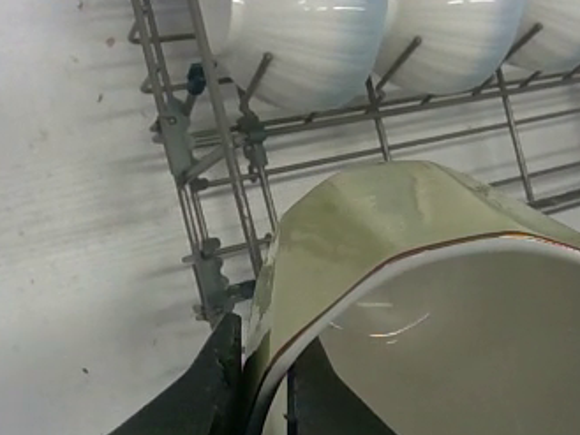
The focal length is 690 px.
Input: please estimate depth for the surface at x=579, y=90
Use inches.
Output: Approx. 22.0 in.
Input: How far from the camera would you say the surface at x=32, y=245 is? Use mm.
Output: Approx. 390 mm.
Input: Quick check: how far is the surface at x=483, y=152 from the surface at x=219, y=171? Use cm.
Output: Approx. 20.9 cm.
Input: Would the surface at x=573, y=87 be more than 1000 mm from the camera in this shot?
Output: No.
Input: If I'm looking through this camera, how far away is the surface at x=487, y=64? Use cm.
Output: Approx. 37.8 cm.
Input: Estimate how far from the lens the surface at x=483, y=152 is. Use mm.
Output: Approx. 514 mm.
